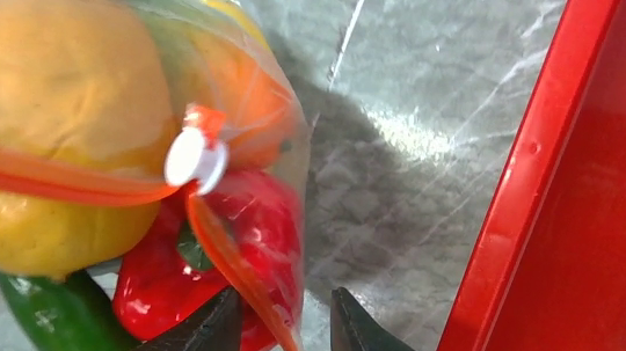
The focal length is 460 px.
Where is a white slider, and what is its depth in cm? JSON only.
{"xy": [191, 161], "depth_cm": 11.5}
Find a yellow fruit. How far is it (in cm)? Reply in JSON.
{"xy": [55, 78], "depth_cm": 11.3}
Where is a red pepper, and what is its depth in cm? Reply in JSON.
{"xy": [168, 277], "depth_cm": 15.3}
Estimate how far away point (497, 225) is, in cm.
16.4
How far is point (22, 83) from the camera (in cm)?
11.1
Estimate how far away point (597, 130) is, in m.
0.212
